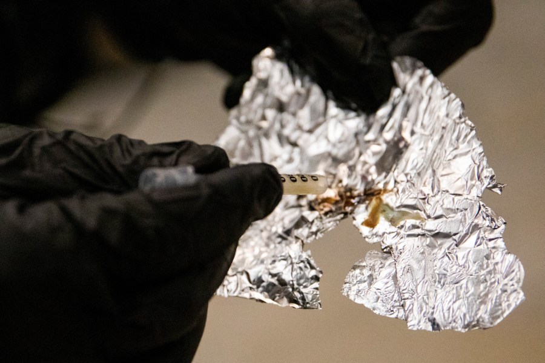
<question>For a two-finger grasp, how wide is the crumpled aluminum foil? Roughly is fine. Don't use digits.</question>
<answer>twelve centimetres</answer>
